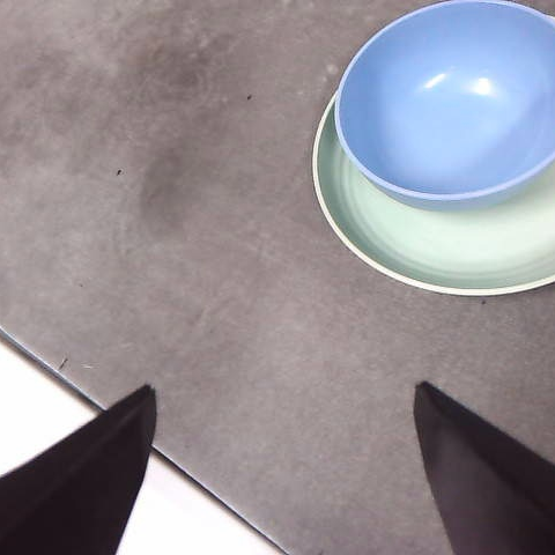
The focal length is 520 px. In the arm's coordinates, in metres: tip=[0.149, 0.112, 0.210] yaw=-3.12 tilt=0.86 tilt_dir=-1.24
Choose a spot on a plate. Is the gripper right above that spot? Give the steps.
Plate: at (483, 237)
Going straight down, the gripper lands at: (398, 470)
Offset right in the picture ≈ 0.064 m
Offset up in the picture ≈ 0.132 m
Picture right, in the arm's axes = (cos(yaw), sin(yaw)) = (cos(-3.12), sin(-3.12)) = (-1.000, -0.022)
Picture up, in the arm's axes = (-sin(yaw), cos(yaw)) = (0.022, -1.000)
Move = offset right * picture right + offset up * picture up = 0.064 * (-1.000, -0.022) + 0.132 * (0.022, -1.000) = (-0.061, -0.133) m
Target = tip + move = (0.149, 0.112) + (-0.061, -0.133) = (0.088, -0.021) m
Length of the move = sqrt((-0.061)^2 + (-0.133)^2) = 0.146 m
Lined up (within 0.02 m)? 0.146 >= 0.02, so no
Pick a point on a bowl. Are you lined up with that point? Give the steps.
Bowl: at (460, 97)
Going straight down, the gripper lands at: (398, 470)
Offset right in the picture ≈ 0.064 m
Offset up in the picture ≈ 0.239 m
Picture right, in the arm's axes = (cos(yaw), sin(yaw)) = (cos(-3.12), sin(-3.12)) = (-1.000, -0.022)
Picture up, in the arm's axes = (-sin(yaw), cos(yaw)) = (0.022, -1.000)
Move = offset right * picture right + offset up * picture up = 0.064 * (-1.000, -0.022) + 0.239 * (0.022, -1.000) = (-0.059, -0.240) m
Target = tip + move = (0.149, 0.112) + (-0.059, -0.240) = (0.090, -0.128) m
Length of the move = sqrt((-0.059)^2 + (-0.240)^2) = 0.247 m
Lined up (within 0.02 m)? 0.247 >= 0.02, so no
